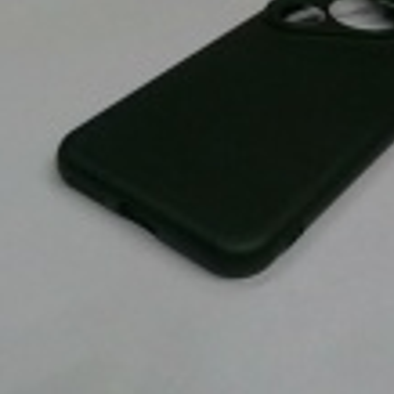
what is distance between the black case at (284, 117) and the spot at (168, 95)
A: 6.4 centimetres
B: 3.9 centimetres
B
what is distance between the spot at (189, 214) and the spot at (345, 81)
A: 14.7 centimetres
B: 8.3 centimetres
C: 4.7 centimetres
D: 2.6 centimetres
B
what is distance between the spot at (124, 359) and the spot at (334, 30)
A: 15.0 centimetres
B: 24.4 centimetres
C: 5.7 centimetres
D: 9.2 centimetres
A
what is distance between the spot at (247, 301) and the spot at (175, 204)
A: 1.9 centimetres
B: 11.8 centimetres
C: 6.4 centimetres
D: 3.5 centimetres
D
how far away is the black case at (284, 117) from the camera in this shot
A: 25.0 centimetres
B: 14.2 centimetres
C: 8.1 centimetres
A
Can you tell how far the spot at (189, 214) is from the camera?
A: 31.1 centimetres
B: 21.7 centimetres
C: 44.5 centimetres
B
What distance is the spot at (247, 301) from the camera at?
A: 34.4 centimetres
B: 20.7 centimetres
B
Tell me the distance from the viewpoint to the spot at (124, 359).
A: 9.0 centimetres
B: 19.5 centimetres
B
